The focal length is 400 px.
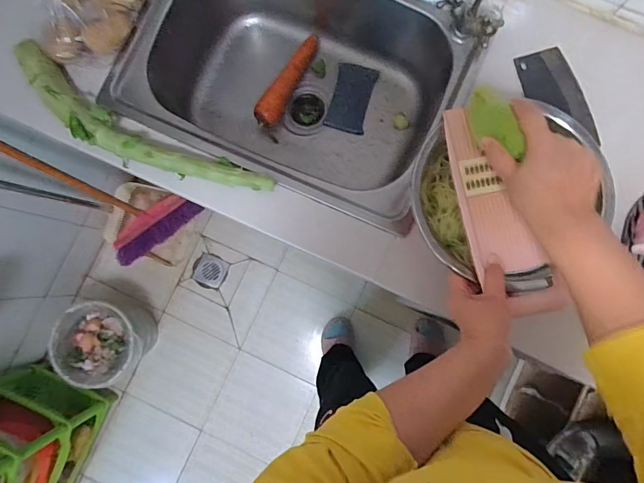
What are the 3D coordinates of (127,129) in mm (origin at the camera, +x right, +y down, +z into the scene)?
(-320, -184, 659)

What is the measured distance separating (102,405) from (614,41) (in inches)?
61.94

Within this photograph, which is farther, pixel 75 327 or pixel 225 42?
pixel 75 327

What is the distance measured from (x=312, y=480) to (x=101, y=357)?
3.686 feet

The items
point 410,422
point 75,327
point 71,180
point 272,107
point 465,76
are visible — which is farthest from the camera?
point 75,327

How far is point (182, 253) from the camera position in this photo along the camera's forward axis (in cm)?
146.8

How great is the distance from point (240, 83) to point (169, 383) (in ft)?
3.373

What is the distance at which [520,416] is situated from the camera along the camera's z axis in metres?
1.175

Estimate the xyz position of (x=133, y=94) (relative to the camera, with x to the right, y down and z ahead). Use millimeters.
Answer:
(-325, -253, 691)

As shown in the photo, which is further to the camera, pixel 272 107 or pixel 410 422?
pixel 272 107

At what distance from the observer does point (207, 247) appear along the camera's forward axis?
1.447 meters

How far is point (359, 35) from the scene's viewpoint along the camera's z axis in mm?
844

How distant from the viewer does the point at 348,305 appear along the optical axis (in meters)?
1.373

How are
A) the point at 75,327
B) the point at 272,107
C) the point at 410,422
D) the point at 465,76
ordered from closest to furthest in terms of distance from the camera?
the point at 410,422 → the point at 465,76 → the point at 272,107 → the point at 75,327

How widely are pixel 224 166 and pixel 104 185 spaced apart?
3.333 ft

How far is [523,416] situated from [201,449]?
1.035 meters

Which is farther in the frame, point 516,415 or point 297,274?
point 297,274

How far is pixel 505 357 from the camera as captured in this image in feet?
1.473

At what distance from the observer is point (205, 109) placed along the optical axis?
2.916 ft

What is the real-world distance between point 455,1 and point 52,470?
146.0cm

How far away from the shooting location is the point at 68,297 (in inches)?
55.90

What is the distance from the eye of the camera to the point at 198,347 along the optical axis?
4.570 feet

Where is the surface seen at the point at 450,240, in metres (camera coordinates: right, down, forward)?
(0.181, -0.001, 0.563)
